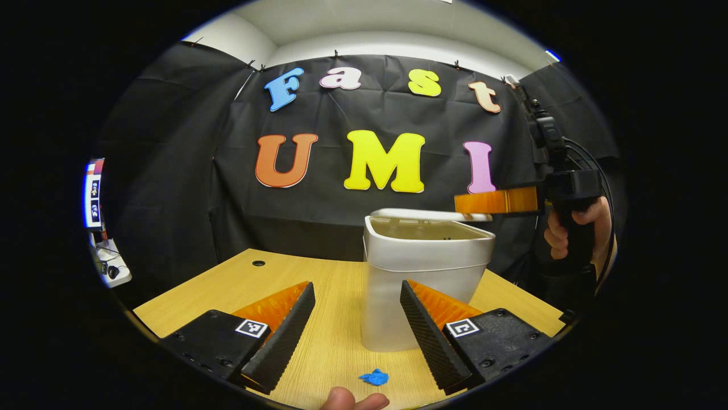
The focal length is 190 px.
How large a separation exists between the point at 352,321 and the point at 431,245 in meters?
0.31

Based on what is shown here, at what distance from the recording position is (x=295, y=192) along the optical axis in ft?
2.36

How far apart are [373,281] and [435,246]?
9.0cm

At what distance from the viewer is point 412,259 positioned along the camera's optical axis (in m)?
0.19

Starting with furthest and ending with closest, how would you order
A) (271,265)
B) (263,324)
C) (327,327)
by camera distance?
(271,265) → (327,327) → (263,324)

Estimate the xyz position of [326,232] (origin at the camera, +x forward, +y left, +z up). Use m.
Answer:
(0.721, 0.141, -0.111)

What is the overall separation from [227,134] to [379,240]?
1.02 metres

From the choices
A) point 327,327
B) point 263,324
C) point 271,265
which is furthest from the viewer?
point 271,265

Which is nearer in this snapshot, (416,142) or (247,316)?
(247,316)

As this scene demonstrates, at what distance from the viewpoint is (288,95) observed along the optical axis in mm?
712

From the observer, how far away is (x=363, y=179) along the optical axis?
0.72 m

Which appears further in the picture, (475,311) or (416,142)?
(416,142)

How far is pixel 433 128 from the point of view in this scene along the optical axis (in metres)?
0.71

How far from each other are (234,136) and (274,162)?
1.112 feet

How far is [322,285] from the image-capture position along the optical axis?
0.50 meters

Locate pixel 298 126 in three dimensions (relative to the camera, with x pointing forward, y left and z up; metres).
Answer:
(0.717, 0.288, 0.423)

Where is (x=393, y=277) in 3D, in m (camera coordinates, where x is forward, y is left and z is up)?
(0.199, -0.038, -0.093)

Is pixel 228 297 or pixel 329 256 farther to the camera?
pixel 329 256

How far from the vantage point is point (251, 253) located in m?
0.66

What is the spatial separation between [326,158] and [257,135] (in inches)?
15.41

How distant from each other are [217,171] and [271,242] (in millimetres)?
520

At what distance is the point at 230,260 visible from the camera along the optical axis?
21.47 inches

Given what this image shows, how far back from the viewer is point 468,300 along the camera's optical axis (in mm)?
211
